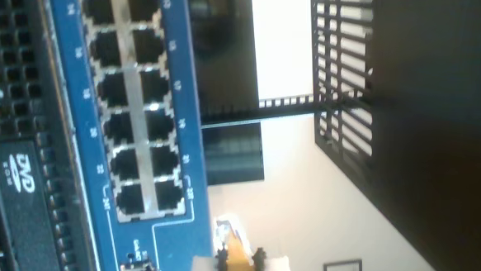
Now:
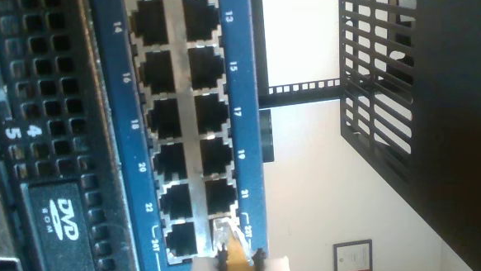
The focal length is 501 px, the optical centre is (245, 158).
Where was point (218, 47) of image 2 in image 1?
[158, 29]
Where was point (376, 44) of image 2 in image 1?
[342, 54]
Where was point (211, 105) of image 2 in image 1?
[154, 79]
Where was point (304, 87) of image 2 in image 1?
[286, 102]
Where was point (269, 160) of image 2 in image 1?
[260, 179]
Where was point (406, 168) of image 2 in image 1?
[370, 171]
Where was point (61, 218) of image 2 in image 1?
[19, 172]
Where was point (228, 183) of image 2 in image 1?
[171, 149]
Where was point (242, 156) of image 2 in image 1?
[183, 125]
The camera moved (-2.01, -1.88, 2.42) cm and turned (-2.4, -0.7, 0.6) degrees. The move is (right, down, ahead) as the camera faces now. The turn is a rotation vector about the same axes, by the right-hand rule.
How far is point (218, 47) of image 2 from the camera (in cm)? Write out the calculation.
Match in image 1: (158, 29)
Lens distortion: small
Corrected for the turn = (158, 29) rotated by (2.4, 0.7, -0.6) degrees = (162, 8)
Shift in x = 162 - 218 = -56 px
Pixels from centre = 162 - 245 = -83 px
Depth = (focal length * move right - pixels from centre * move ahead) / shift = (501 * (-2.01) - (-83) * 2.42) / (-56) = (-1007.01 - (-200.86)) / (-56) = -806.15 / (-56) = 14.4 cm
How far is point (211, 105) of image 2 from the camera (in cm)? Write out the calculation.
Match in image 1: (154, 79)
Lens distortion: small
Corrected for the turn = (154, 79) rotated by (2.4, 0.7, -0.6) degrees = (159, 58)
Shift in x = 159 - 211 = -52 px
Pixels from centre = 159 - 245 = -86 px
Depth = (focal length * move right - pixels from centre * move ahead) / shift = (501 * (-2.01) - (-86) * 2.42) / (-52) = (-1007.01 - (-208.12)) / (-52) = -798.89 / (-52) = 15.4 cm
